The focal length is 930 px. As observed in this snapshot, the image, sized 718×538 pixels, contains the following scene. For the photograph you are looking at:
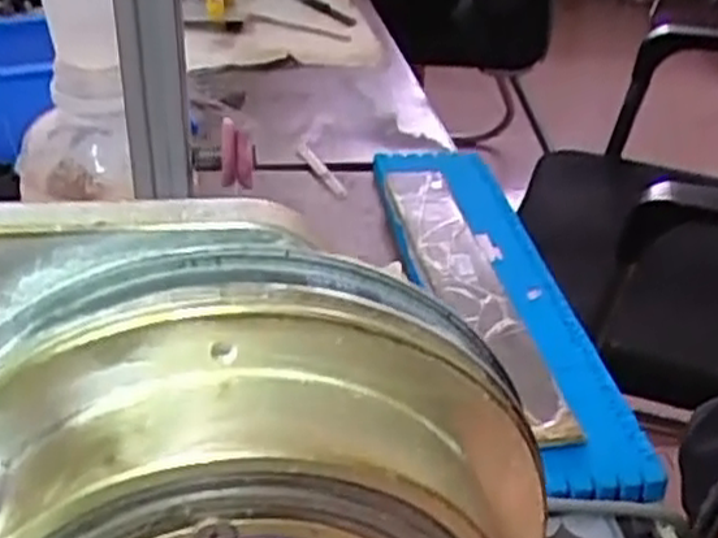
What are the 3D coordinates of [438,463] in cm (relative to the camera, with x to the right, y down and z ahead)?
(1.5, 3.5, 16.8)

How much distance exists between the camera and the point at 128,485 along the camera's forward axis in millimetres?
142

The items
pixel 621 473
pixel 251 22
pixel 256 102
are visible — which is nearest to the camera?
pixel 621 473

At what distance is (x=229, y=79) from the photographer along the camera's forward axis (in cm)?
74.1

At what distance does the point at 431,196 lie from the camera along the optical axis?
0.591 metres

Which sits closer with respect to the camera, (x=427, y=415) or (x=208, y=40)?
(x=427, y=415)

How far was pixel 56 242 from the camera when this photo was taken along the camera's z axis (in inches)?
6.56

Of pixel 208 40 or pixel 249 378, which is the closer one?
pixel 249 378

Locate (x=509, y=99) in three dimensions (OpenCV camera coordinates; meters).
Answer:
(0.304, -0.343, 1.857)

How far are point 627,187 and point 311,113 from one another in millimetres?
580

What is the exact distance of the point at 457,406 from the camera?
0.167 meters

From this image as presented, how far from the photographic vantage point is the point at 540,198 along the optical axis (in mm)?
1141

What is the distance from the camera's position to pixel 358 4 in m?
0.889

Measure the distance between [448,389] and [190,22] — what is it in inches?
27.78

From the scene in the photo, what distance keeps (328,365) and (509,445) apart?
4.0 centimetres

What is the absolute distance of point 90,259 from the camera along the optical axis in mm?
168

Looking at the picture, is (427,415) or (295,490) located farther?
(427,415)

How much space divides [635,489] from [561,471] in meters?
0.033

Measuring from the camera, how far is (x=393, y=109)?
73.9cm

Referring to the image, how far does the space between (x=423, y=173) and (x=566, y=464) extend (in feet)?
0.835

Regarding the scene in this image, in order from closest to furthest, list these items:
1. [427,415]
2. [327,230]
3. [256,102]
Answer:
1. [427,415]
2. [327,230]
3. [256,102]

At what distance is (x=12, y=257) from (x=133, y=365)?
0.031 meters

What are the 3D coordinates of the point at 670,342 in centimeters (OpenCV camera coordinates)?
(29.3, 6.9, 85.5)
